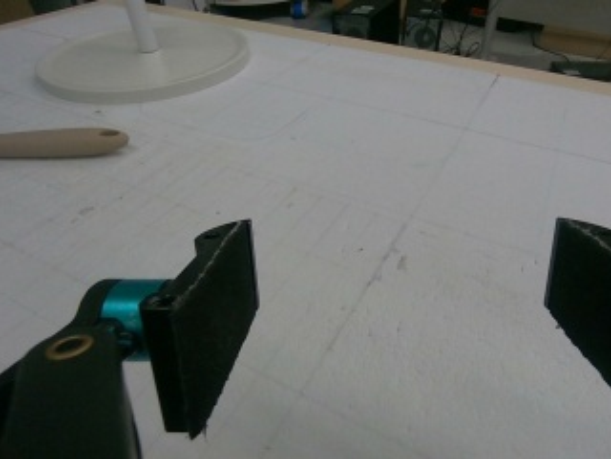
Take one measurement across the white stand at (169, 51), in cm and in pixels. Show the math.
True size: about 20.5 cm
Edges: (54, 51), (247, 51)
Apparent size = 247 - 54 = 193 px
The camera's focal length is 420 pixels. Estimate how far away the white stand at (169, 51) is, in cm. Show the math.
Depth = focal length * true size / apparent size = 420 * 20.5 / 193 = 44.6 cm
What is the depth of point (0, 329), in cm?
19.3
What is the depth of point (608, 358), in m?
0.083
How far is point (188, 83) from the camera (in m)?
0.383
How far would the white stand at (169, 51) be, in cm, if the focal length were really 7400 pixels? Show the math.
Depth = focal length * true size / apparent size = 7400 * 20.5 / 193 = 786.0 cm
